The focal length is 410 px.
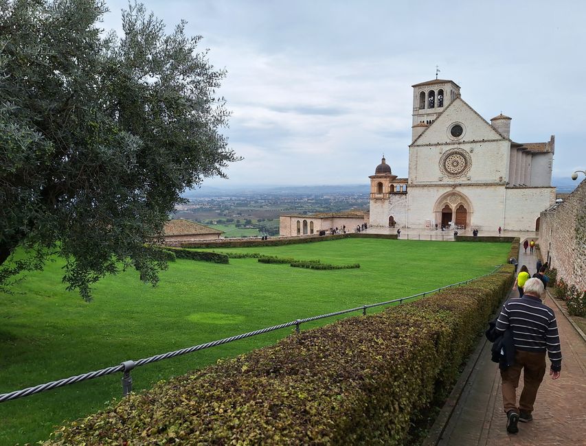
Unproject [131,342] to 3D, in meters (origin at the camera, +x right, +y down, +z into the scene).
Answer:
(-3.72, 2.75, 9.42)

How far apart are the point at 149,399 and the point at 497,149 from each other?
55714mm

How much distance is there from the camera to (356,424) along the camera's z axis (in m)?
3.43

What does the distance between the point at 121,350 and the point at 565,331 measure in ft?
37.1

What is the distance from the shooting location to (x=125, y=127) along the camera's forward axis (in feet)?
23.2

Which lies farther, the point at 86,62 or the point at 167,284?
the point at 167,284

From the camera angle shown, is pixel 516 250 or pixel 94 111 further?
pixel 516 250

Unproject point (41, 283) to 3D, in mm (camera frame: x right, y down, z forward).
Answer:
(-8592, 2077, 13977)

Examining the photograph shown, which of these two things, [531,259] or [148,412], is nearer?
[148,412]

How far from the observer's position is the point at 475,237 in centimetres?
4578

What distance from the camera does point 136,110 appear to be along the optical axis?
23.2 feet

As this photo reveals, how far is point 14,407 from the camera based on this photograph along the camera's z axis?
5.88m

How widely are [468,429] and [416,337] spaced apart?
1722 millimetres

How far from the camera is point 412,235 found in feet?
170

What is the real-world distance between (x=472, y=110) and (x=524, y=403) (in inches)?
2081

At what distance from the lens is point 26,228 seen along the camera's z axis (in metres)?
6.13

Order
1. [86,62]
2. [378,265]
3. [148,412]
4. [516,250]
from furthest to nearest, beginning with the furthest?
[516,250] > [378,265] > [86,62] > [148,412]

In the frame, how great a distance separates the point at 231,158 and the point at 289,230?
184 feet

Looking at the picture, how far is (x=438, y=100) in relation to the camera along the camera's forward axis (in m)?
64.9

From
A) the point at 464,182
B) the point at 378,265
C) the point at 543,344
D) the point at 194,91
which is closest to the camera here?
the point at 543,344

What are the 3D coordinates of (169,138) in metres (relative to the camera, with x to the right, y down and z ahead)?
(-2.20, -1.51, 7.27)

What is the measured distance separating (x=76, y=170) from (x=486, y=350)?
30.1 feet

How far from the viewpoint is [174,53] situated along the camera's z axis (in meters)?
7.77
